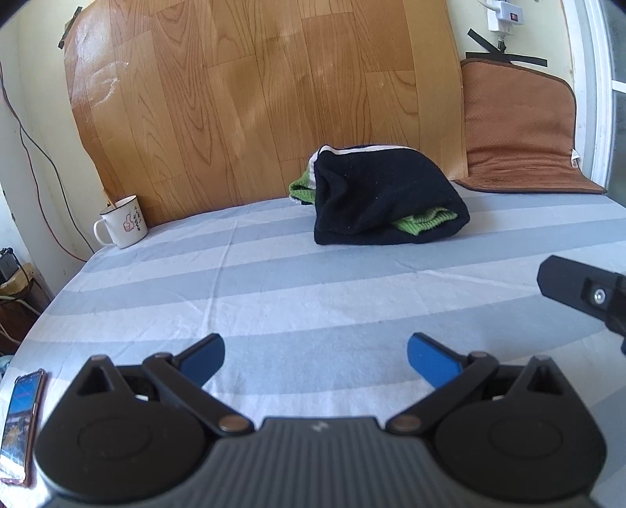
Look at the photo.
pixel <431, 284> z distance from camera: 26.3 centimetres
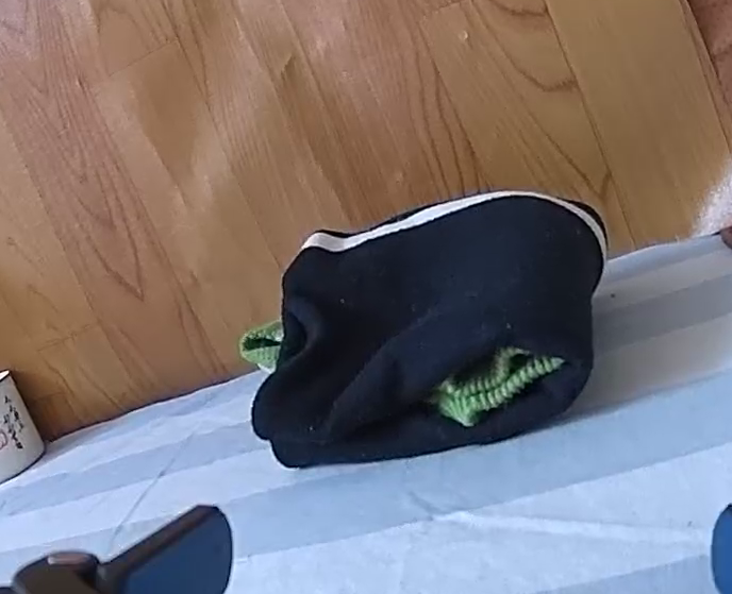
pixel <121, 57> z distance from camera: 60.0 centimetres
